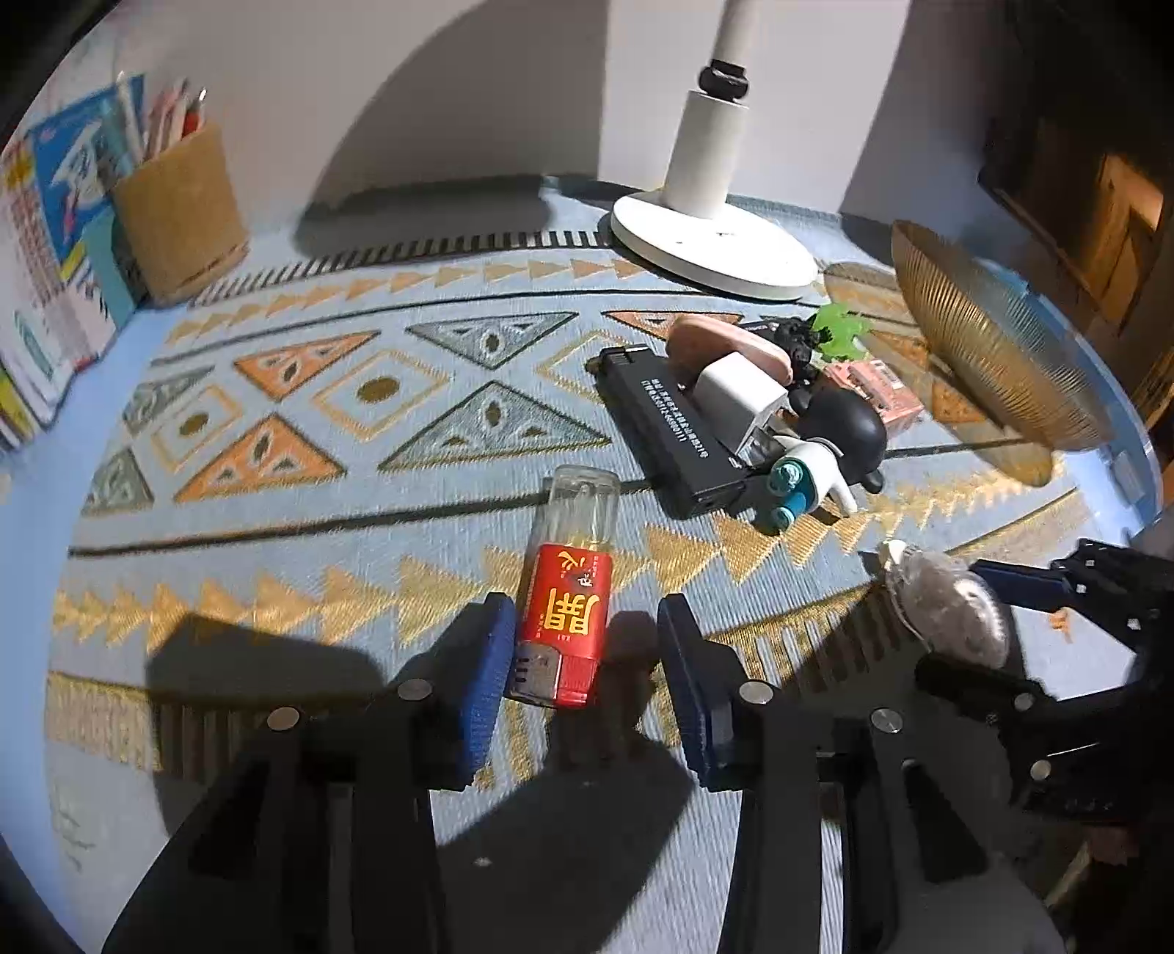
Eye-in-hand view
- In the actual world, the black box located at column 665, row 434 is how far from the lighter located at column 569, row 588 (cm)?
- 6.8 centimetres
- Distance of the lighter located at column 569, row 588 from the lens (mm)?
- 121 millimetres
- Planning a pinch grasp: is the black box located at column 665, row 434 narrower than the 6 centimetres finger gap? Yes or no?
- Yes
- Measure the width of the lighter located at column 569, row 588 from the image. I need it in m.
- 0.022 metres
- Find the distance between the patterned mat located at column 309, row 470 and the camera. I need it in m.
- 0.147 metres
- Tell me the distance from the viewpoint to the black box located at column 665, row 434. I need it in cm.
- 15.8 centimetres
